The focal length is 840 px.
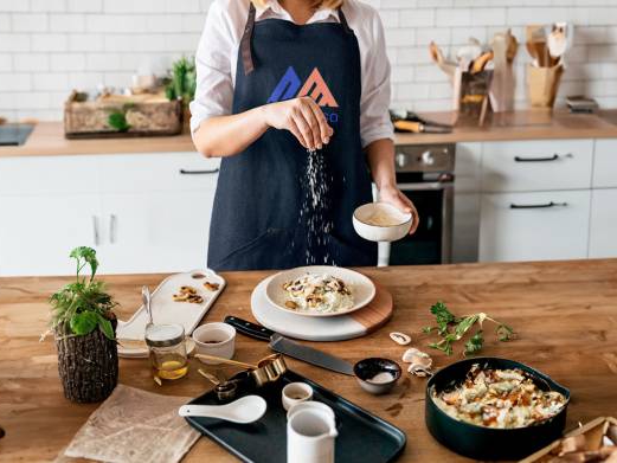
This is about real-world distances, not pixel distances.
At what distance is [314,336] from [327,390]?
24 cm

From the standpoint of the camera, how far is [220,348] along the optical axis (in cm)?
191

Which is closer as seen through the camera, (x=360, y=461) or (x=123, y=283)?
(x=360, y=461)

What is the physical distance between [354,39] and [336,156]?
39 cm

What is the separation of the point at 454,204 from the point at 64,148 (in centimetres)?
192

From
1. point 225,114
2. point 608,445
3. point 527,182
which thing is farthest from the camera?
point 527,182

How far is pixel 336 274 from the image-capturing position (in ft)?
7.69

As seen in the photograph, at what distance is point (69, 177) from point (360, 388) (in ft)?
8.51

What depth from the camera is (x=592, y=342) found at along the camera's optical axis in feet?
6.57

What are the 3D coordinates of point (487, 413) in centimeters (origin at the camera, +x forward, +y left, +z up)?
(160, -34, -35)

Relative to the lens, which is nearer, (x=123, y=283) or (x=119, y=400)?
(x=119, y=400)

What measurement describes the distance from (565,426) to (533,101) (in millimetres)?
3334

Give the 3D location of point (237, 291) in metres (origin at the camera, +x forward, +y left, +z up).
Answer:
(2.28, 0.19, -0.16)

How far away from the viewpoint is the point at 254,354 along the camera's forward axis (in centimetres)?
195

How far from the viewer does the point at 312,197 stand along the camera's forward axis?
2779mm

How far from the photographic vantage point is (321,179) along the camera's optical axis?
278 centimetres

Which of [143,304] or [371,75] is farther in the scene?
[371,75]

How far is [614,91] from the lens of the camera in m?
4.85

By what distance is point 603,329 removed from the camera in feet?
6.79

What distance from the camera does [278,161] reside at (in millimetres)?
2758

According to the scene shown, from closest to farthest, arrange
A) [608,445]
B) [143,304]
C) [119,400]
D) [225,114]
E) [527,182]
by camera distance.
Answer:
[608,445], [119,400], [143,304], [225,114], [527,182]

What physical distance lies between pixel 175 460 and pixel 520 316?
1002 mm

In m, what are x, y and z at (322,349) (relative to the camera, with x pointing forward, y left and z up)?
(1.98, -0.03, -0.28)
